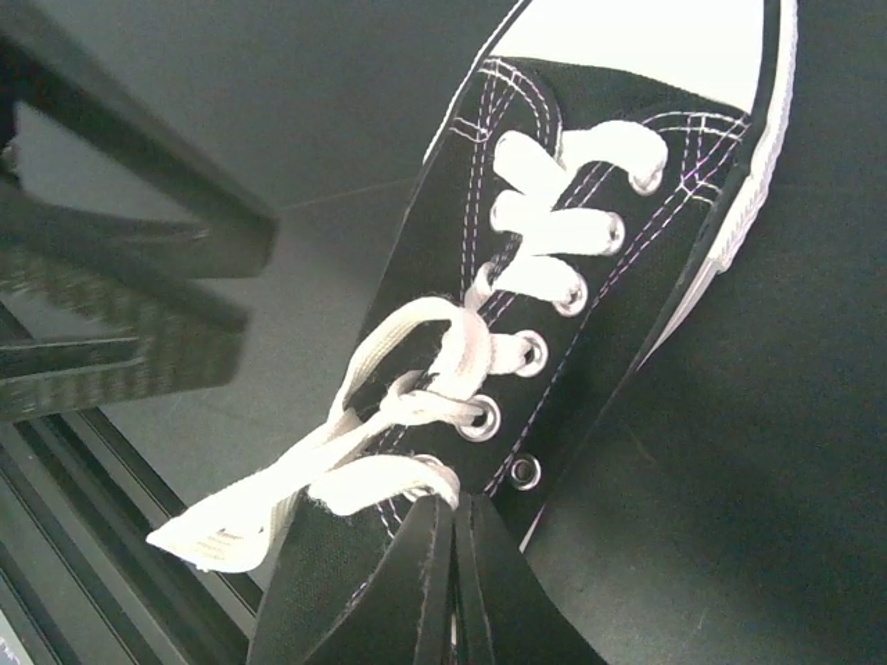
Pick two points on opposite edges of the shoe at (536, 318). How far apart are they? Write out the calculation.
Real size ≈ 7.6 cm
Edge pixels: (402, 226), (626, 379)
Size in pixels = √((626 − 402)² + (379 − 226)²) = 271 px
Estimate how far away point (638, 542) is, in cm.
14.9
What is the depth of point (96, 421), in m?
0.24
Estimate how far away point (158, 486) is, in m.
0.22
